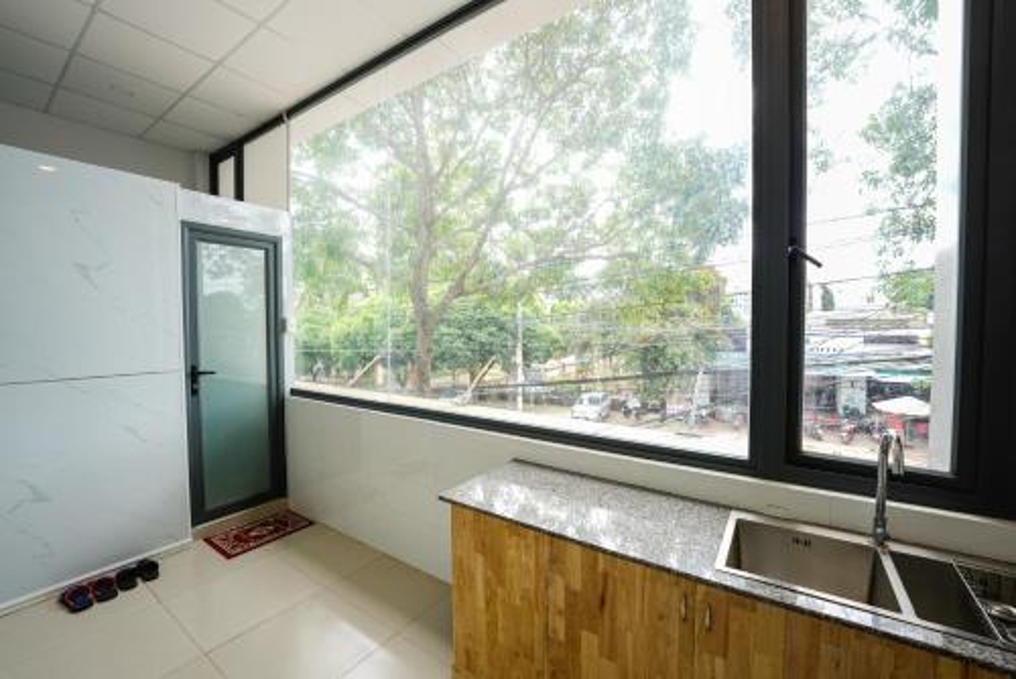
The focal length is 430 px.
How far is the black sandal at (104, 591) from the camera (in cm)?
226.0
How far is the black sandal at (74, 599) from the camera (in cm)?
218.0
